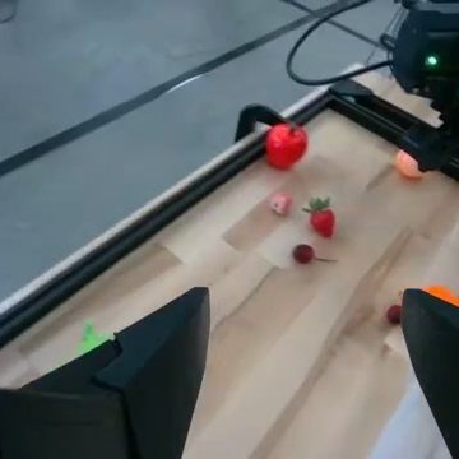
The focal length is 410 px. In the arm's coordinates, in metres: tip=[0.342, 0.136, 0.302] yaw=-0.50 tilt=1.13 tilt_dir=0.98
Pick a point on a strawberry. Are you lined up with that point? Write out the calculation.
Strawberry: at (321, 218)
Where the gripper would land if lowered vertically: below the image
Offset right in the image ≈ 0.100 m
Offset up in the image ≈ 0.302 m
Image right, in the arm's axes = (cos(yaw), sin(yaw)) = (cos(-0.50), sin(-0.50)) = (0.878, -0.479)
Image up, in the arm's axes = (-sin(yaw), cos(yaw)) = (0.479, 0.878)
Move = offset right × image right + offset up × image up = 0.100 × (0.878, -0.479) + 0.302 × (0.479, 0.878) = (0.232, 0.217) m
New position = tip + move = (0.342, 0.136) + (0.232, 0.217) = (0.574, 0.353) m
Length of the move = √(0.232² + 0.217²) = 0.318 m
Lined up (within 0.02 m)? 0.318 ≥ 0.02, so no
